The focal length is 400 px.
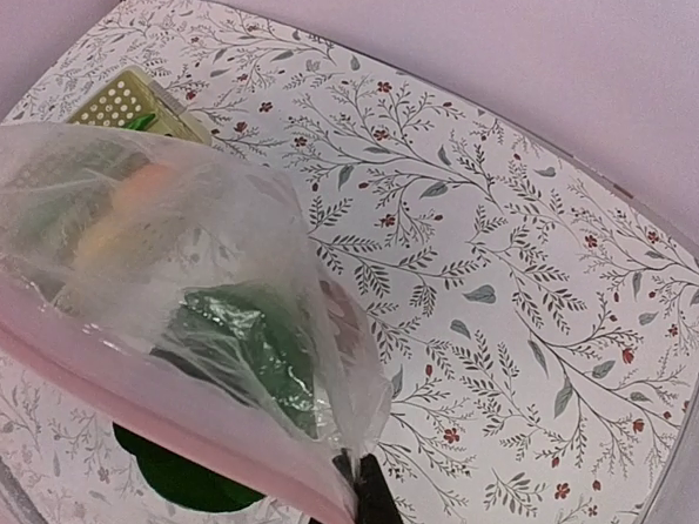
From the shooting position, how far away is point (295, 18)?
19.78 inches

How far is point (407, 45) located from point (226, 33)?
0.279 m

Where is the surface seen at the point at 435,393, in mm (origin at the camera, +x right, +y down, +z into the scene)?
(76, 117, 339)

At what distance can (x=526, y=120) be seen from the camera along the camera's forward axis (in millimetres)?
428

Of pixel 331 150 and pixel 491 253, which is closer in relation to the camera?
pixel 491 253

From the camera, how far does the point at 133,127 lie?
44.0cm

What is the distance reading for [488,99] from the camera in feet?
1.441

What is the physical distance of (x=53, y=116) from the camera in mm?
501

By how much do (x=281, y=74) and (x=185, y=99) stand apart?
13.4 cm

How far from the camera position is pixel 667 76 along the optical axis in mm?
258

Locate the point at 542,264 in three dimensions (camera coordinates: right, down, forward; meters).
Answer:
(0.193, 0.003, 0.371)

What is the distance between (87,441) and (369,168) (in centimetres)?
42.7

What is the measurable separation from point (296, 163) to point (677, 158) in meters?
0.420

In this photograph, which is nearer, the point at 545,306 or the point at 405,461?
the point at 405,461

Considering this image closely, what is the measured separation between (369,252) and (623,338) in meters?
0.279

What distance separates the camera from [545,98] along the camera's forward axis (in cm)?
38.3

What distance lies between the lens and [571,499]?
292 millimetres

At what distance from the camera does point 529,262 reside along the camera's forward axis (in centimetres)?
37.3

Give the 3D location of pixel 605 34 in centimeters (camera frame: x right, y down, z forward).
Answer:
(23.2, -20.6, 27.1)

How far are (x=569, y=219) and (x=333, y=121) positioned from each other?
28.5 centimetres

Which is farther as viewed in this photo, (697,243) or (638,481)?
(697,243)
